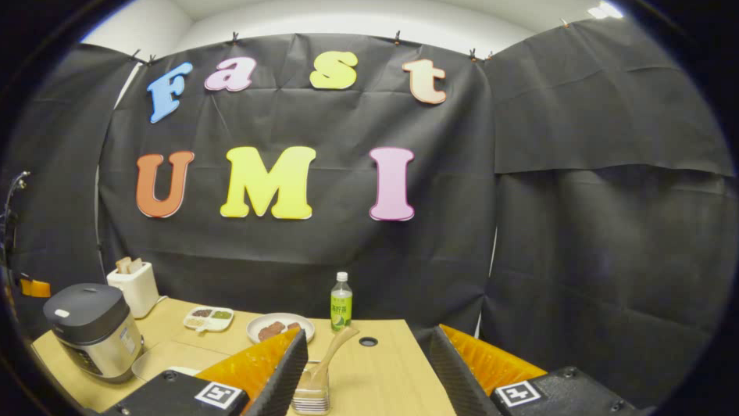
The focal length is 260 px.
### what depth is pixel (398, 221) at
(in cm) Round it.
88 centimeters

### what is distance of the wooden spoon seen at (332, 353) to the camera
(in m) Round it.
0.35 meters

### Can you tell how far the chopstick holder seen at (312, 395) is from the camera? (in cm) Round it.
28 centimeters

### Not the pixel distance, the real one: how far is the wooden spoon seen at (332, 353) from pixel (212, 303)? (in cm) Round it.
67 centimeters

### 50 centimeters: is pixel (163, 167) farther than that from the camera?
yes

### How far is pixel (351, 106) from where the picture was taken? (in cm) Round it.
89 centimeters

